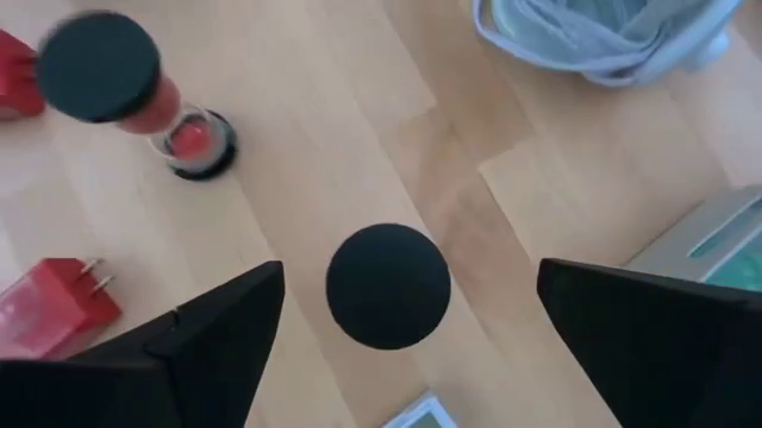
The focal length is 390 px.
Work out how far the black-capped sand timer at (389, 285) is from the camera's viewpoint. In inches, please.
5.6

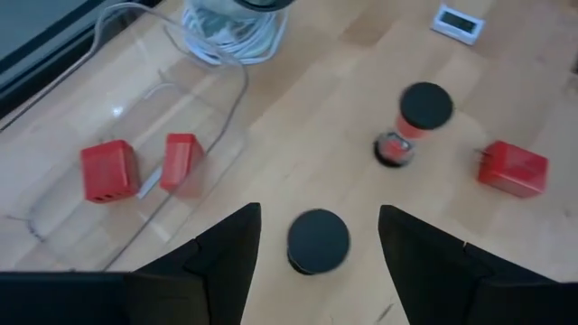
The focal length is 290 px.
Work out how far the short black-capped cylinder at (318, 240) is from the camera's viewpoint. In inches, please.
8.3

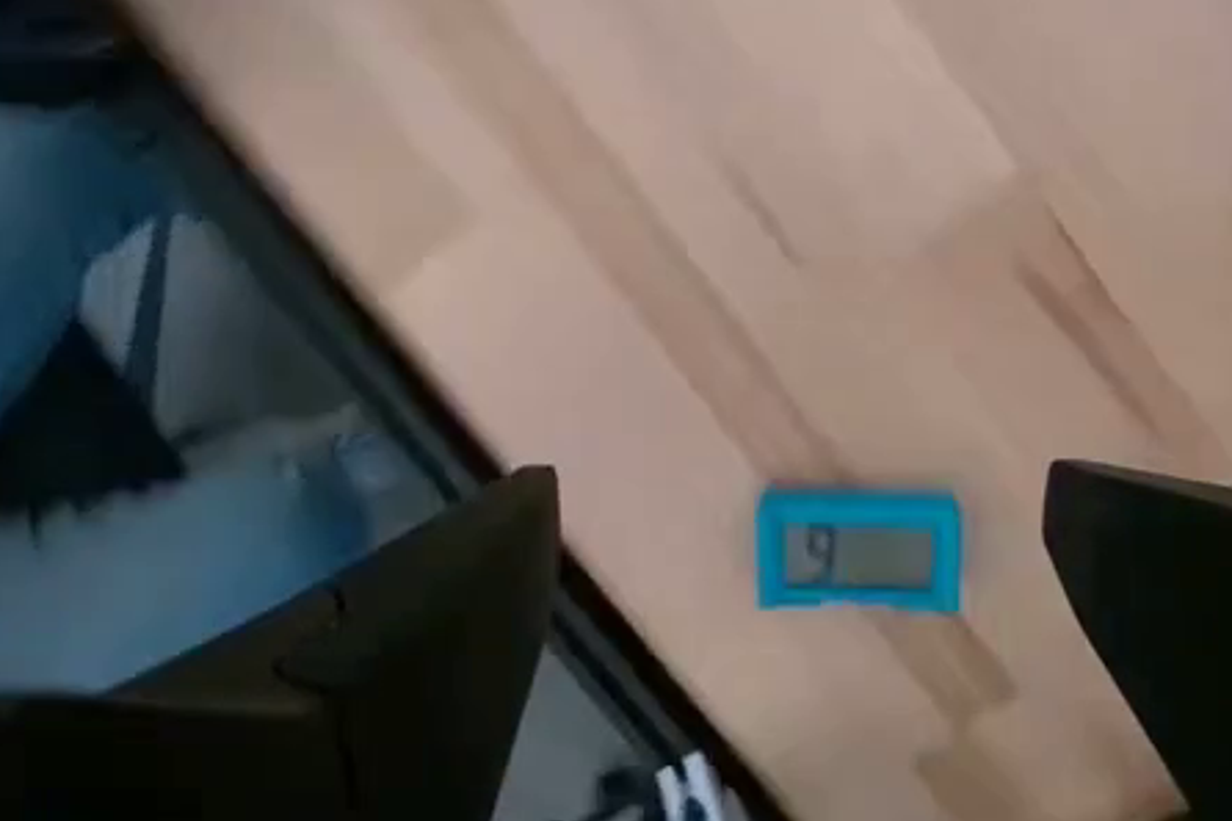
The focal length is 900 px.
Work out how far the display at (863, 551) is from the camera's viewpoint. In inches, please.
11.0

